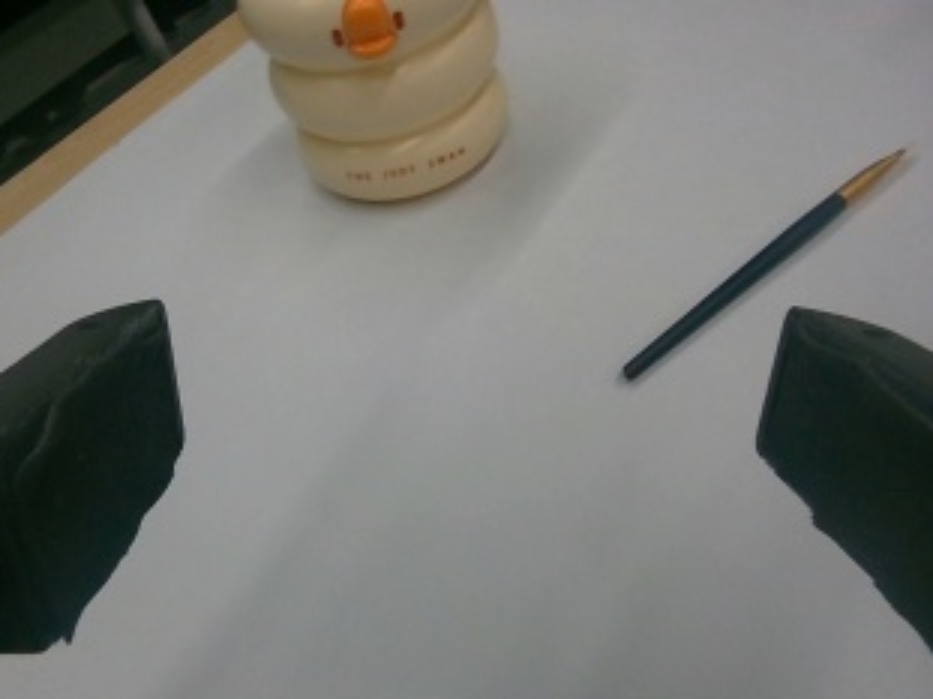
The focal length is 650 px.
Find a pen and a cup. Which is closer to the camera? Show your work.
Pen: at (760, 268), depth ≈ 23.0 cm
Cup: at (388, 91), depth ≈ 25.6 cm
Comparison: 23.0 < 25.6
Answer: pen
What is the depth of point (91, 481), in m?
0.074
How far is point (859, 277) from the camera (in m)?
0.221
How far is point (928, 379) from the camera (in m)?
0.071
